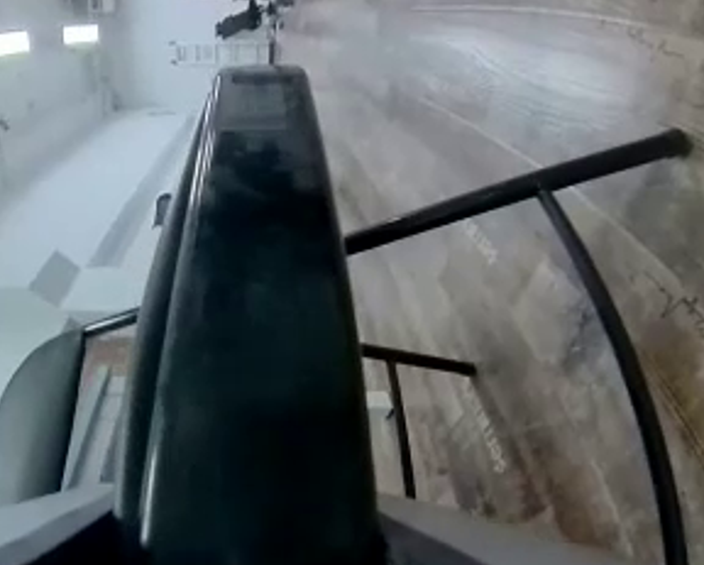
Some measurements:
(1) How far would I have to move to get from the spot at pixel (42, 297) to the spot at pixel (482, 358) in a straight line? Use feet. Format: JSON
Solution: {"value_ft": 6.9}
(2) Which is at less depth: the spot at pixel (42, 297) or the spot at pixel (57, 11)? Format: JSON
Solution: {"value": "spot at pixel (42, 297)"}
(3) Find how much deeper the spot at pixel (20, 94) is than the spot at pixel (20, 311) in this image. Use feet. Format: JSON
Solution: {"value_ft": 4.6}
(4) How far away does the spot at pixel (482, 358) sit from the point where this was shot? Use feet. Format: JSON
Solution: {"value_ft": 2.1}
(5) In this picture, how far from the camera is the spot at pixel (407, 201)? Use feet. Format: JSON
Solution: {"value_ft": 3.1}
